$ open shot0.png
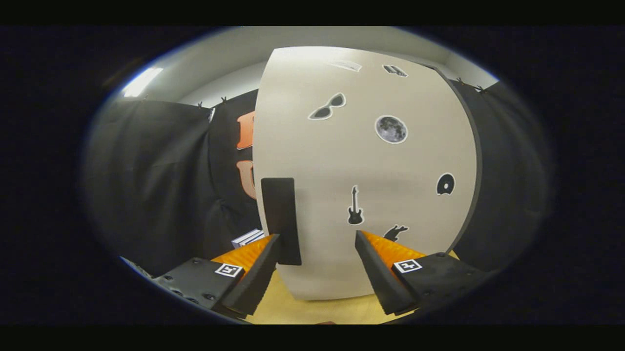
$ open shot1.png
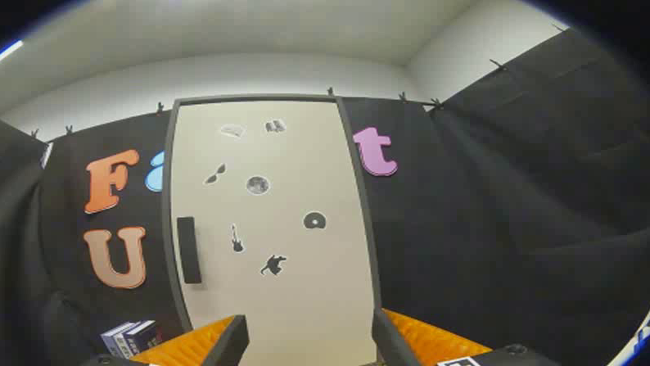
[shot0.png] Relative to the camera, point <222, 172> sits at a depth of 1092 millimeters.
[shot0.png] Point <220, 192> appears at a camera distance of 1099 millimeters.
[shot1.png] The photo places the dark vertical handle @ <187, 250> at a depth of 418 millimeters.
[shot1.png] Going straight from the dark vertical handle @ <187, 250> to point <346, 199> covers 328 millimeters.
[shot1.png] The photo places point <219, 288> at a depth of 419 millimeters.
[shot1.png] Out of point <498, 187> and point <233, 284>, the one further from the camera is point <498, 187>.
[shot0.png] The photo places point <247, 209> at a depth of 1053 millimeters.
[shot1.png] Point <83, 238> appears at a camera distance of 797 millimeters.
